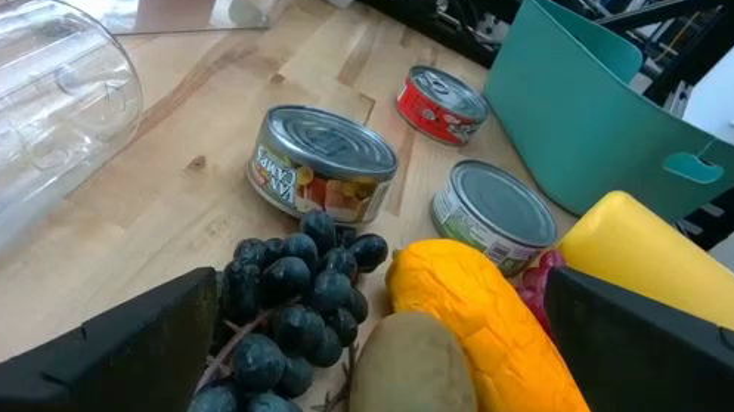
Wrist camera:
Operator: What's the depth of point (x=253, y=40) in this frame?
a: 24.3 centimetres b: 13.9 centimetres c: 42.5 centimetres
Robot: c
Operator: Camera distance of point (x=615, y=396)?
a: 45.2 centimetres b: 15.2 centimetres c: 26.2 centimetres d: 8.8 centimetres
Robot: d
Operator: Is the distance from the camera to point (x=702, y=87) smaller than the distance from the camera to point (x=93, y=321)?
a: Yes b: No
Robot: b
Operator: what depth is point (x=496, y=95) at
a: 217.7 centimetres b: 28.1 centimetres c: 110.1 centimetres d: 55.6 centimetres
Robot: d
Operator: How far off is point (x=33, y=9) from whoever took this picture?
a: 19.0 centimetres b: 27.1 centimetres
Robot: a
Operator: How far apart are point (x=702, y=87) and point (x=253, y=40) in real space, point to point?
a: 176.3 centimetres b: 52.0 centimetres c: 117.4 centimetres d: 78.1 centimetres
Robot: b
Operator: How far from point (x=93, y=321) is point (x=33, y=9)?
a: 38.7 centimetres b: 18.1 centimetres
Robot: b
